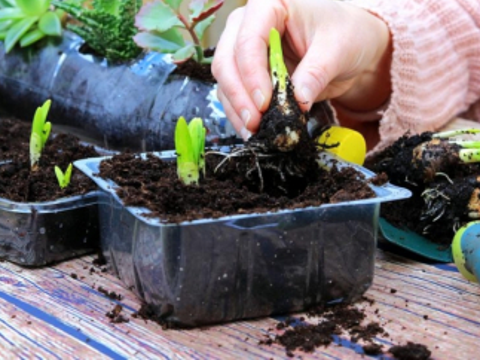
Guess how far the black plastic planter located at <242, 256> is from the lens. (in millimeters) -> The depth is 867 millimeters.
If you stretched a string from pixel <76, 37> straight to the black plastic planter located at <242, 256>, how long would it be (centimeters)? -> It comes to 44.2 centimeters.
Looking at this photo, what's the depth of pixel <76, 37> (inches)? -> 49.4 inches from the camera.
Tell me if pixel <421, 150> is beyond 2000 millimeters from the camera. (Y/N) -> N.
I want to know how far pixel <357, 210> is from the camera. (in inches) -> Roughly 35.1 inches.
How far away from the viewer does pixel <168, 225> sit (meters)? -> 0.849 meters.
